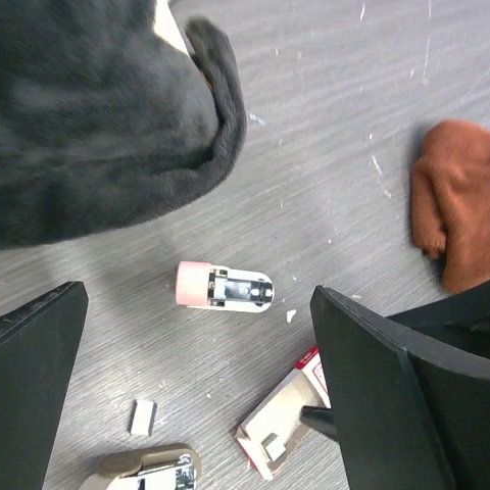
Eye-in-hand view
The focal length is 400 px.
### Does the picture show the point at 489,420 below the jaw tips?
yes

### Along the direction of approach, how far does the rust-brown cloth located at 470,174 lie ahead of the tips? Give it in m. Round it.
0.17 m

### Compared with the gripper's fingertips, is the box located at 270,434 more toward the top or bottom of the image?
bottom

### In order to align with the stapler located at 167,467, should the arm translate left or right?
left

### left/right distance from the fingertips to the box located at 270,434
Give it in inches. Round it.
2 in to the right

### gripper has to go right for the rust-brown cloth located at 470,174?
yes

